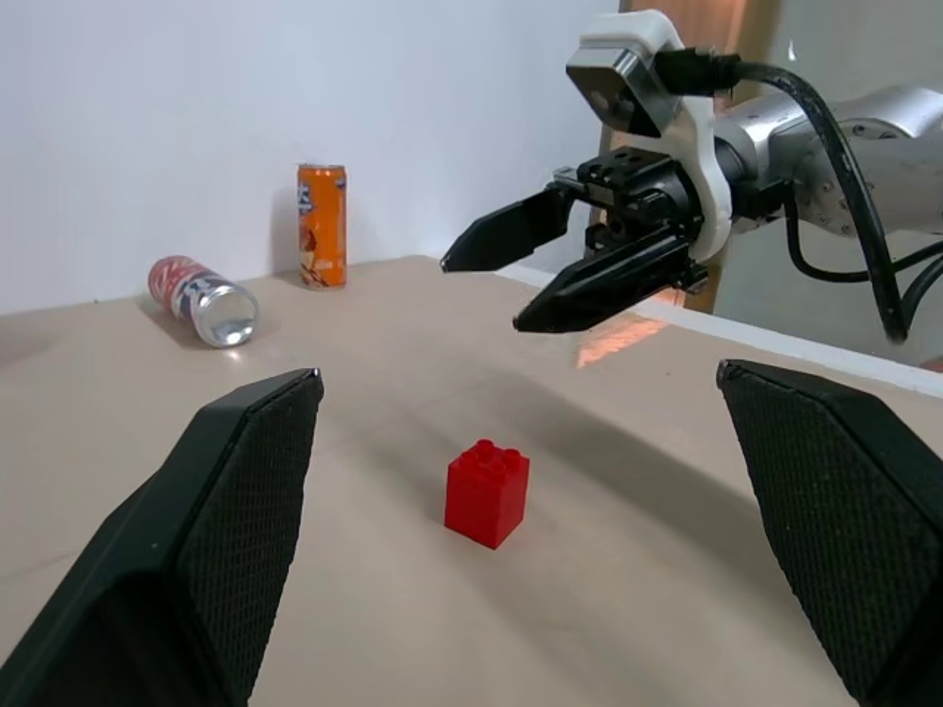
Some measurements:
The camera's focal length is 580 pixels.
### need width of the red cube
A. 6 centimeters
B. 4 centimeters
B

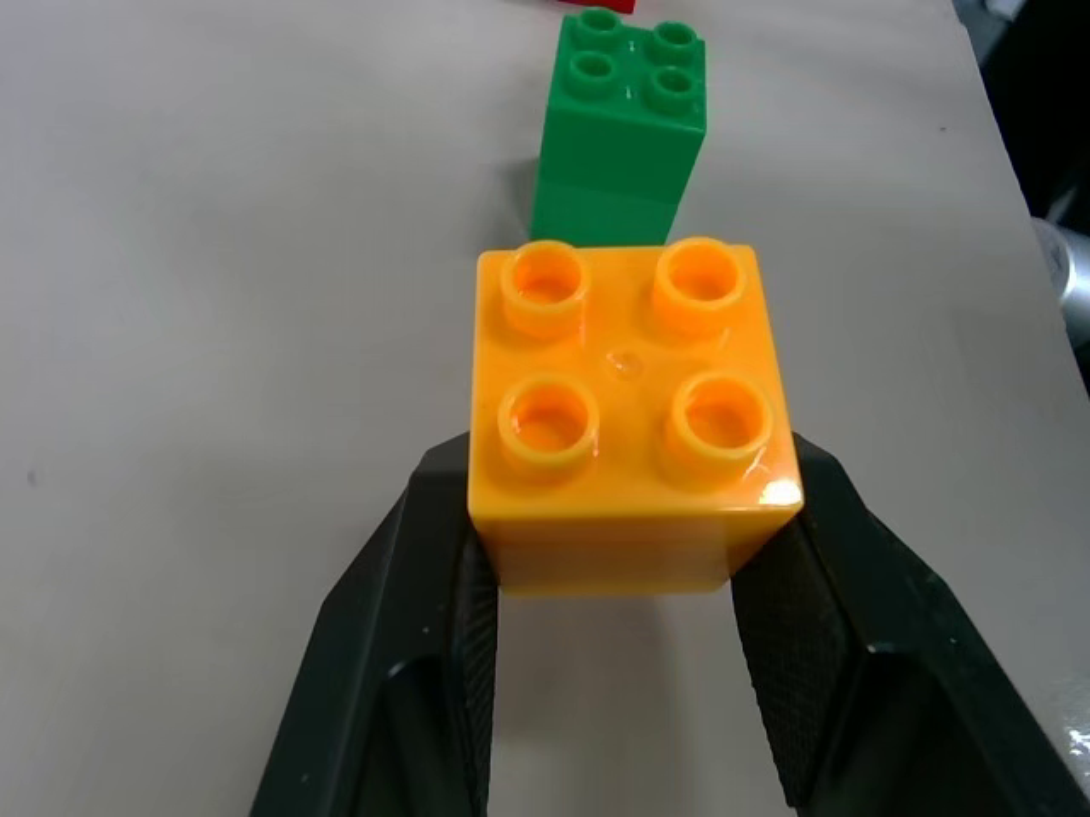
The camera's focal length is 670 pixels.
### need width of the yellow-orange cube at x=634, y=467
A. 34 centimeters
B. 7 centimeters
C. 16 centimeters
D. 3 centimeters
D

